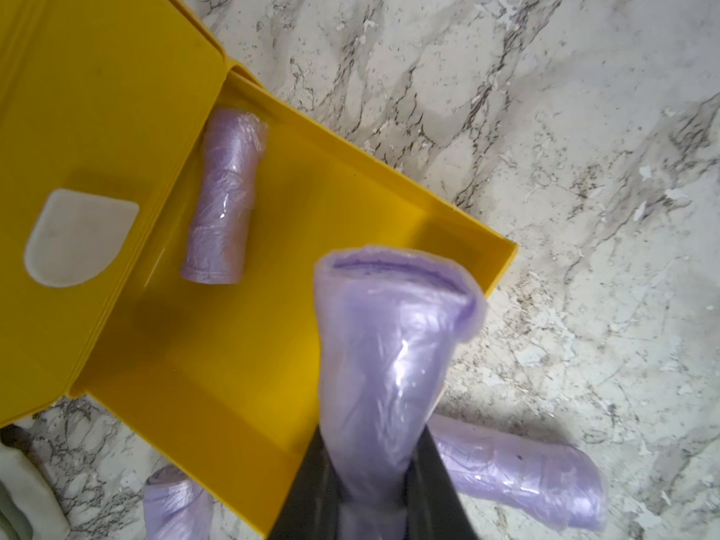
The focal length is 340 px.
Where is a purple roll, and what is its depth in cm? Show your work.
Pixel: (233, 146)
Edges: (209, 283), (240, 110)
Size in the image = sqrt((240 - 209)**2 + (283 - 110)**2) = 176 px
Physical size ~ 10.2 cm
Distance from the camera = focal length * physical size / size in the image = 340 * 10.2 / 176 = 19.7 cm
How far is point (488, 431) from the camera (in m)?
0.20
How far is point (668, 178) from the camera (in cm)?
20.2
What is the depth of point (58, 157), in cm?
12.2
